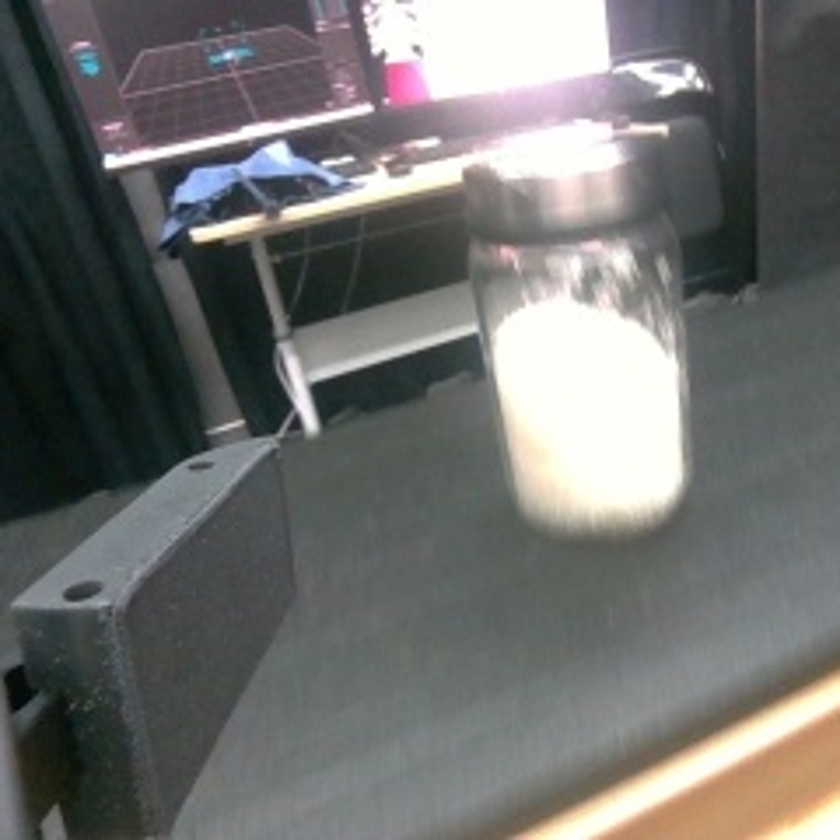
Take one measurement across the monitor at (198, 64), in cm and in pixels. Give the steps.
Physical span ~ 57.5 cm
Edge pixels: (72, 86), (358, 38)
Span in pixels = sqrt((358 - 72)**2 + (86 - 38)**2) = 290 px
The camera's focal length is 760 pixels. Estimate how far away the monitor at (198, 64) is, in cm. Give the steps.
Distance from the camera = focal length * physical span / span in pixels = 760 * 57.5 / 290 = 150.7 cm
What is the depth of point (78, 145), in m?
1.669
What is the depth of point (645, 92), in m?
1.876
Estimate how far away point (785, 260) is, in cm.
152.6
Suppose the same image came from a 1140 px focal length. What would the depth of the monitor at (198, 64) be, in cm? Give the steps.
Distance from the camera = focal length * physical span / span in pixels = 1140 * 57.5 / 290 = 226.0 cm
